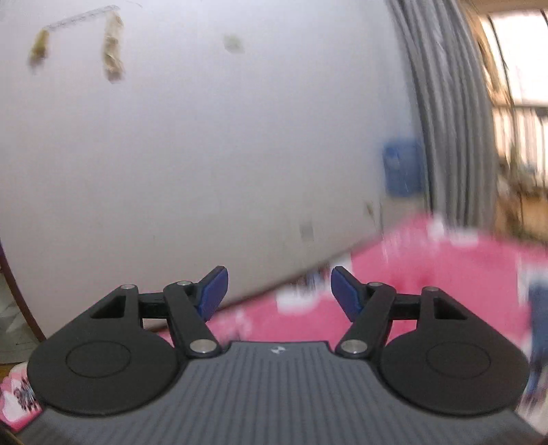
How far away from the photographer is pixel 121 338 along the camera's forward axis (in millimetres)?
57

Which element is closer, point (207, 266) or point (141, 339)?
point (141, 339)

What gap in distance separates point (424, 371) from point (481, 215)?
1851 millimetres

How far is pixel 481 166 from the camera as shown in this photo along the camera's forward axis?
122.9 centimetres

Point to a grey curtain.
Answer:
(452, 113)

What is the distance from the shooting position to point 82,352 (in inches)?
1.85

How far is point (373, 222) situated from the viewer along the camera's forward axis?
65.99 inches

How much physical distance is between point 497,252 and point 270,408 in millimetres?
851

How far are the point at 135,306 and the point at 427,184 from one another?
6.181 ft

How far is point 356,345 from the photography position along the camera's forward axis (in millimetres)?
61

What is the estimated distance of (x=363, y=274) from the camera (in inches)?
26.32

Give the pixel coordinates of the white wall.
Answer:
[206, 137]

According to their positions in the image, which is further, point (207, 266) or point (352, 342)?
point (207, 266)

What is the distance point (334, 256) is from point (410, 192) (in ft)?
2.37

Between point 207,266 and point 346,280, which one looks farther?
point 207,266

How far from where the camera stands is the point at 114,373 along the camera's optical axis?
4.4 centimetres

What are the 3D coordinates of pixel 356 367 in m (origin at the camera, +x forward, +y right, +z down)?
(0.052, 0.018, 0.033)

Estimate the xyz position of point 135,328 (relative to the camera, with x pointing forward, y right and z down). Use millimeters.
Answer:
(62, -42, 29)

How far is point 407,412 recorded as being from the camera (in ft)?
0.12
